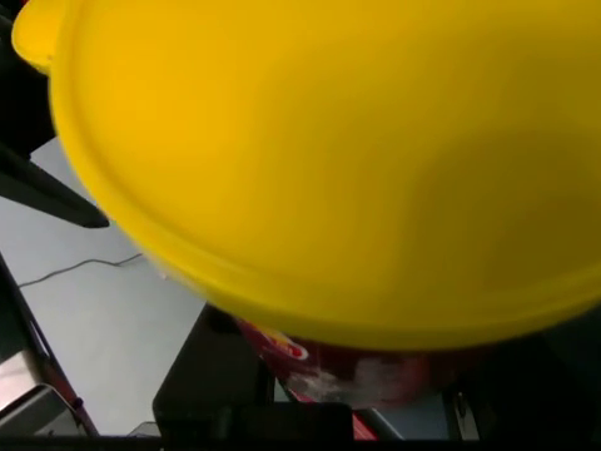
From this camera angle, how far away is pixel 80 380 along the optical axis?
126.1 centimetres

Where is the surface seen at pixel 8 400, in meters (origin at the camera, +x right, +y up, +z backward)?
(-0.303, -0.181, -0.433)

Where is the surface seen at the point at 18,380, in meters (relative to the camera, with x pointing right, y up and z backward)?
(-0.301, -0.165, -0.445)

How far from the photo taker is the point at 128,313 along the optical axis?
4.431 ft

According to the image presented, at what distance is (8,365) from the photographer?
1.496 ft

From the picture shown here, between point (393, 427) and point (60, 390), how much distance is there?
392 mm

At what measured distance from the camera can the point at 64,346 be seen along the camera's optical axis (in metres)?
1.327

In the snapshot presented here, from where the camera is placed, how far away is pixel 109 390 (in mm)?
1238

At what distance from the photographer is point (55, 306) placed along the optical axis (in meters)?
1.404

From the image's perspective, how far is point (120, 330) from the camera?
1328 millimetres

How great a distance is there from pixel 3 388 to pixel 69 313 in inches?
41.45

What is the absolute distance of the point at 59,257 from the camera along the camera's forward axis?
1493 mm

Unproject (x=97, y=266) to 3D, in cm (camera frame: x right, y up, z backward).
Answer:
(-71.5, -14.4, -146.3)

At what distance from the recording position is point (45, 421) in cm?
43.4

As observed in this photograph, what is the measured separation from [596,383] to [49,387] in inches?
19.55
